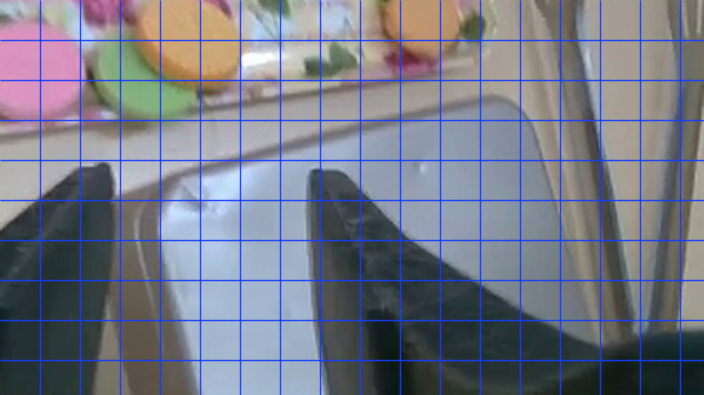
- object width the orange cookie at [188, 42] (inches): 1.8
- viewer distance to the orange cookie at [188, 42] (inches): 14.7
